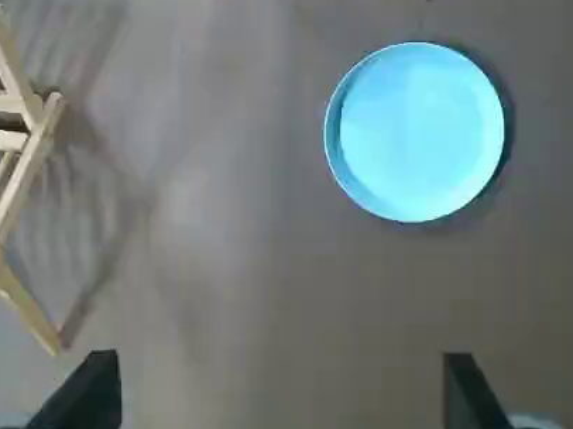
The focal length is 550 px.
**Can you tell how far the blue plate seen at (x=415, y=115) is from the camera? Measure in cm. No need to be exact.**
57 cm

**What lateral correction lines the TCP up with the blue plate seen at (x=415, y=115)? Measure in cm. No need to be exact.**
11 cm right

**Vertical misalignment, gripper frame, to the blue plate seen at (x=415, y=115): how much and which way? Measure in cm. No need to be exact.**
6 cm up

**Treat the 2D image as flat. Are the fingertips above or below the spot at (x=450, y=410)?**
above

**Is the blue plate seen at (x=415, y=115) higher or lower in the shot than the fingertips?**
higher

